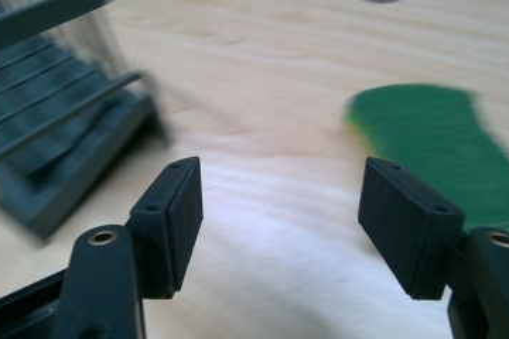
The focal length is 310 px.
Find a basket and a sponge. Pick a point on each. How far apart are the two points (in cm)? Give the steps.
Basket: at (48, 127), depth ≈ 14.6 cm
Sponge: at (446, 141), depth ≈ 16.1 cm
Gap in the image plane ≈ 19.9 cm
Depth gap = 16.1 - 14.6 = 1.5 cm
Total distance = sqrt(gap in the image plane^2 + depth gap^2) = sqrt(19.9^2 + 1.5^2) = 20.0 cm
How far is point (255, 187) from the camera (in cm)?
18.3
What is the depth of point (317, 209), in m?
0.17
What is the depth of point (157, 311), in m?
0.14
